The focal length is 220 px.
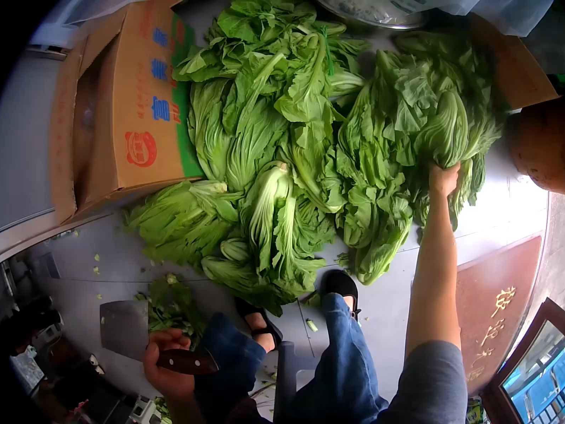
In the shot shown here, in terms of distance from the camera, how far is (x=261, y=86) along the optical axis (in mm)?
371

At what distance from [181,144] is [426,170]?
1.921 feet

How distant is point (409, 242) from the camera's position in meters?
0.526

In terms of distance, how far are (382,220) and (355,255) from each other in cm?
16.1

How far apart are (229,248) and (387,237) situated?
1.263 feet

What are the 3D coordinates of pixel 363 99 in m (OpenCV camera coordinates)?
(0.172, -0.254, 0.410)

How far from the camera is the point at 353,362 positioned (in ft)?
0.945

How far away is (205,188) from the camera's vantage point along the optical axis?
0.468m

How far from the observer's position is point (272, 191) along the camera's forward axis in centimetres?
43.5

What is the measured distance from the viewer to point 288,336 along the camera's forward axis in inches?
26.39

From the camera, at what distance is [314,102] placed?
1.300 feet

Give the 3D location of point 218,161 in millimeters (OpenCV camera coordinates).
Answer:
(-152, -116, 482)

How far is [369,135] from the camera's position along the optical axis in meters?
0.405

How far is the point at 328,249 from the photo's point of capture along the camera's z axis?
56.8 cm

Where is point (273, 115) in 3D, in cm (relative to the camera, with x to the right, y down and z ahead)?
(-2.4, -21.1, 44.5)
